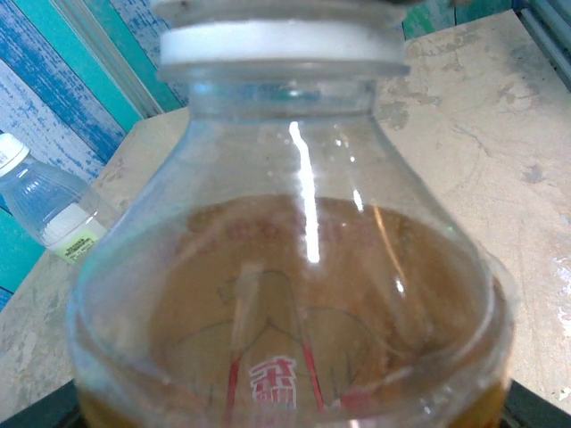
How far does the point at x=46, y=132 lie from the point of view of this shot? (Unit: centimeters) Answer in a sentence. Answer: The camera is separated from the point at x=46, y=132 by 58.6cm.
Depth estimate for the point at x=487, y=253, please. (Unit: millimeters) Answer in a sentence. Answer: The camera is separated from the point at x=487, y=253 by 271mm.
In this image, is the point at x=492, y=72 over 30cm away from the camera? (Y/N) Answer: Y.
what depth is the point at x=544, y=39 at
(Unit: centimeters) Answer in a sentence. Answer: The distance from the camera to the point at x=544, y=39 is 42.9cm.
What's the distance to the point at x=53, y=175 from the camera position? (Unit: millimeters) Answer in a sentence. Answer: The depth of the point at x=53, y=175 is 284mm.
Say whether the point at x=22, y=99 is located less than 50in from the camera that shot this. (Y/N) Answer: Y.
